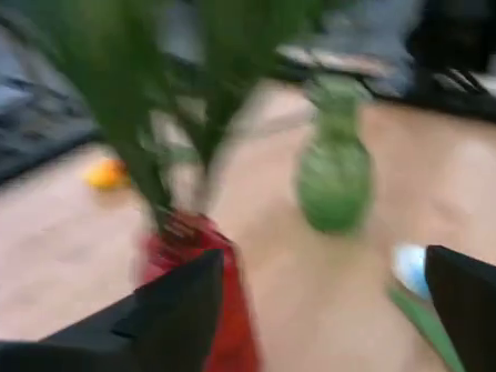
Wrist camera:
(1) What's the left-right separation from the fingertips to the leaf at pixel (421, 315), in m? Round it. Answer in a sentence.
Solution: The side-to-side move that centers the gripper on the leaf at pixel (421, 315) is 0.09 metres right.
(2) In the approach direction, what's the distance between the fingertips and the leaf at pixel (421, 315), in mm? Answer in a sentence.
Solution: Projected onto the approach axis, the distance from the fingertips to the leaf at pixel (421, 315) comes to 133 millimetres.
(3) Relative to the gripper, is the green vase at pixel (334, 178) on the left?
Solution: No.
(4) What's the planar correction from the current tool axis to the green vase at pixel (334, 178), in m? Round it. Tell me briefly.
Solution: It's 0.03 metres right and 0.03 metres down.
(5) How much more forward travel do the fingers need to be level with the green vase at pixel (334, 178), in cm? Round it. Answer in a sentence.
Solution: Ignoring sideways offset, the green vase at pixel (334, 178) is ahead of the fingertips along the approach axis by 21 centimetres.
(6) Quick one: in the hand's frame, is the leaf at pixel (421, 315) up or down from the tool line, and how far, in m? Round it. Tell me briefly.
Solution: The gripper should go 0.12 metres down.
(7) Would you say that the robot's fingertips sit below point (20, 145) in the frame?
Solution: Yes.
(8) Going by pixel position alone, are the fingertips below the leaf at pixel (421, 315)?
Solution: No.
